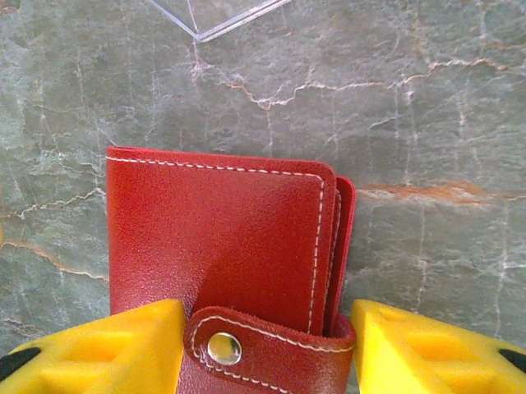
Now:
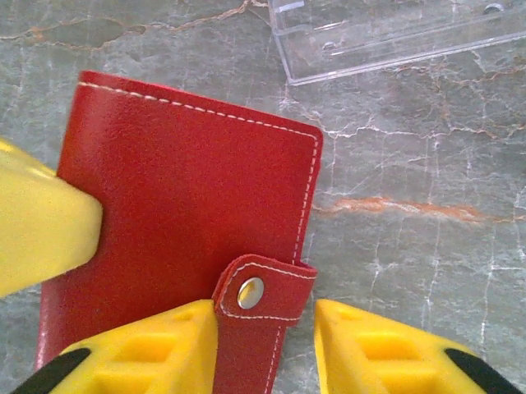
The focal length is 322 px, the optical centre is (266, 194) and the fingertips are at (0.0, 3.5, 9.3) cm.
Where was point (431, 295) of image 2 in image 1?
[421, 305]
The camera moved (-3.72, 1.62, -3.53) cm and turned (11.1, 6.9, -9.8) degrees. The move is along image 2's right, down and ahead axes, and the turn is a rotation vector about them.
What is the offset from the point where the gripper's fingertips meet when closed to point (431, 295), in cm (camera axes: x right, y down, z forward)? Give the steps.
In image 1: (421, 305)
Lens distortion: small
Without the rotation = (421, 305) rotated by (-11.1, -6.9, 9.8) degrees = (361, 397)
Shift in y = 397 - 295 = 102 px
Pixels from centre = 397 - 194 = 203 px
Depth = (focal length · move down - pixels from centre · move ahead) / shift = (322 · 1.62 - 203 · (-3.53)) / 102 = (521.64 - (-716.59)) / 102 = 1238.23 / 102 = 12.1 cm
Right of the camera = (x - centre x) · depth / focal length = (431 - 266) · 12.1 / 322 = 6.2 cm
Down from the camera = (y - centre y) · depth / focal length = (295 - 194) · 12.1 / 322 = 3.8 cm
Offset = (right, down, depth) - fingertips = (6.2, 3.8, 12.1) - (0.0, 3.5, 9.3) = (6.2, 0.3, 2.8) cm
Between the fingers? no
